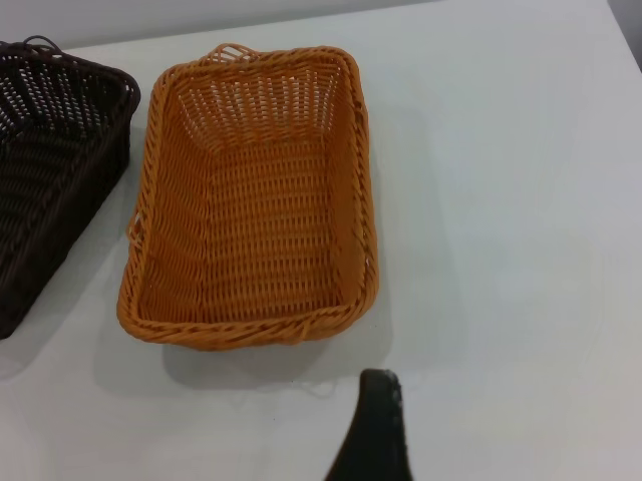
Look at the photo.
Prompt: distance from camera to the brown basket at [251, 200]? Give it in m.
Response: Around 0.601 m

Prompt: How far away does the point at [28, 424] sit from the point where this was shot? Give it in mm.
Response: Around 511 mm

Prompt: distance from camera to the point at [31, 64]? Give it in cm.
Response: Around 64.0 cm

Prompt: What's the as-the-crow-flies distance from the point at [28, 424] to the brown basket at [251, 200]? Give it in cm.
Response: Around 27.5 cm

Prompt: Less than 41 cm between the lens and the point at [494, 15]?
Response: No

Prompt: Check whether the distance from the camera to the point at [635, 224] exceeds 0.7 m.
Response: No

